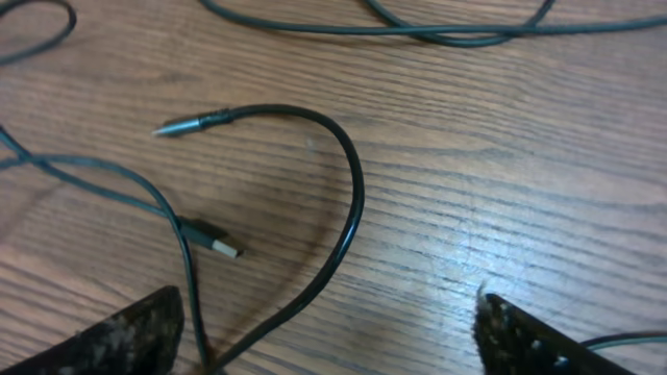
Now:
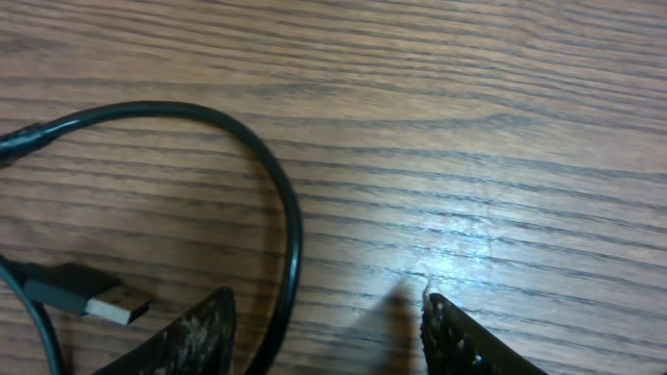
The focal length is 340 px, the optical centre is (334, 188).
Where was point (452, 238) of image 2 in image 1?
[444, 231]
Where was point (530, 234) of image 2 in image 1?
[500, 235]
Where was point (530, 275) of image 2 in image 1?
[496, 262]
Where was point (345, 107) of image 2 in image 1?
[381, 135]
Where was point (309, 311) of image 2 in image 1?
[343, 267]
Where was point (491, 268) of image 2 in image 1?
[469, 254]
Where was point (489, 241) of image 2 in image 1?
[470, 236]
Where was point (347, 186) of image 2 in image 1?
[376, 189]
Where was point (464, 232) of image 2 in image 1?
[453, 228]
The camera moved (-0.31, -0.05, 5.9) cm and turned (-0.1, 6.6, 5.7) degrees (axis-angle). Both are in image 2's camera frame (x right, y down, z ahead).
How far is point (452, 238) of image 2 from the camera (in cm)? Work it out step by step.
Same point in image 1: (444, 231)
Lens distortion: small
Without the rotation = (444, 231) rotated by (0.1, -6.6, -5.7) degrees = (406, 220)
Disparity in x = 406 - 452 = -46 px
Pixels from centre = 406 - 334 = 72 px
Depth = (focal length * move right - pixels from centre * move ahead) / disparity = (340 * (-0.31) - 72 * 5.9) / (-46) = (-105.4 - 424.8) / (-46) = -530.2 / (-46) = 11.5 cm
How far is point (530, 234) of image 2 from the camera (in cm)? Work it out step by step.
Same point in image 1: (500, 235)
Lens distortion: small
Without the rotation = (500, 235) rotated by (0.1, -6.6, -5.7) degrees = (457, 218)
Disparity in x = 457 - 530 = -73 px
Pixels from centre = 457 - 334 = 123 px
Depth = (focal length * move right - pixels from centre * move ahead) / disparity = (340 * (-0.31) - 123 * 5.9) / (-73) = (-105.4 - 725.7) / (-73) = -831.1 / (-73) = 11.4 cm
